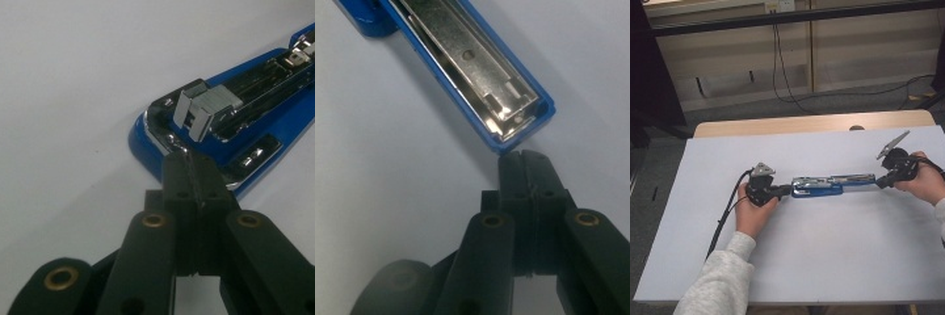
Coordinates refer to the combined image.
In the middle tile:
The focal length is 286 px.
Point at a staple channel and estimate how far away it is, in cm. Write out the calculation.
Pixel: (481, 72)
Edges: (445, 74), (488, 38)
Size in the image = √((488 − 445)² + (74 − 38)²) = 56 px
True size ≈ 1.9 cm
Depth = focal length × true size ÷ size in the image = 286 × 1.9 ÷ 56 = 9.7 cm
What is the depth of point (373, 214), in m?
0.117
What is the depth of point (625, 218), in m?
0.116
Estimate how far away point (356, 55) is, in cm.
13.1
